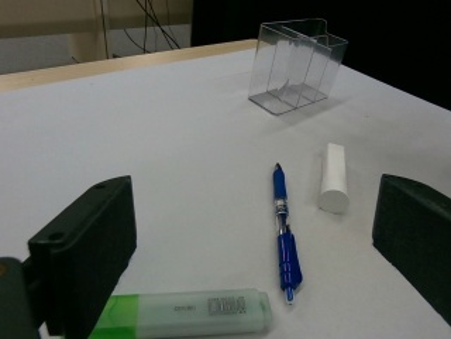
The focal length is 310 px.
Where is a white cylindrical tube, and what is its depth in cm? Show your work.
Location: (333, 201)
Opposite edges: (322, 177), (346, 177)
Apparent size = 346 - 322 = 24 px
Actual size ≈ 2.2 cm
Distance = focal length * actual size / apparent size = 310 * 2.2 / 24 = 28.4 cm
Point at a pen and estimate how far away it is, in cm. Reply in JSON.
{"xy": [289, 271], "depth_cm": 21.6}
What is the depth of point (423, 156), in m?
0.38
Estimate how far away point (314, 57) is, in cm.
39.4
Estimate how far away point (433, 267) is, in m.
0.07
